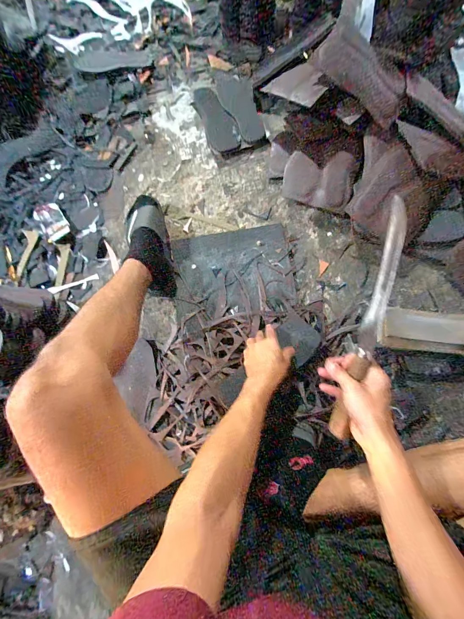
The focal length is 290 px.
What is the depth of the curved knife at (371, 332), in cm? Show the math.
Opposite edges: (404, 202), (337, 438)
Actual size across the view: about 35.0 cm
Apparent size = sqrt((404 - 337)^2 + (438 - 202)^2) = 245 px
Depth = focal length * actual size / apparent size = 290 * 35.0 / 245 = 41.4 cm
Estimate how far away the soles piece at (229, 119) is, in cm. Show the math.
Opposite edges: (217, 73), (243, 149)
Actual size across the view: about 24.0 cm
Apparent size = sqrt((243 - 217)^2 + (149 - 73)^2) = 80 px
Depth = focal length * actual size / apparent size = 290 * 24.0 / 80 = 87.0 cm
